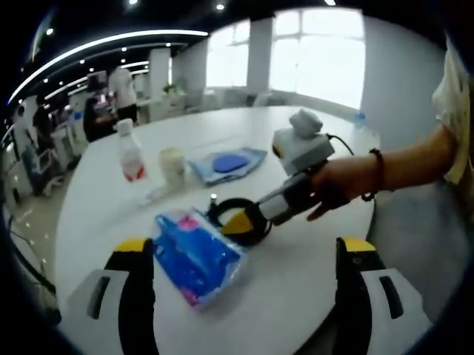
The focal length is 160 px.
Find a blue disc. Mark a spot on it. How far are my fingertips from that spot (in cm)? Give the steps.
Where the fingertips would meet: at (240, 233), depth ≈ 12.4 cm
Blue disc: at (227, 163), depth ≈ 43.0 cm
Ahead = object depth - fingertip depth = 43.0 - 12.4 = 30.6 cm
Right of the fingertips ≈ -4.1 cm
Down from the fingertips ≈ -7.8 cm
Total distance = sqrt(ahead^2 + right^2 + down^2) = sqrt(30.6^2 + (-4.1)^2 + (-7.8)^2) = 31.8 cm
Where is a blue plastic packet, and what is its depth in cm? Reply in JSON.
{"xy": [200, 260], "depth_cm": 16.2}
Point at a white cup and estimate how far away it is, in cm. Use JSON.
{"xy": [172, 157], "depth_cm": 31.9}
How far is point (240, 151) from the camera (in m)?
0.506
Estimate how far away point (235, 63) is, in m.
2.996
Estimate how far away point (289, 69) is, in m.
2.254
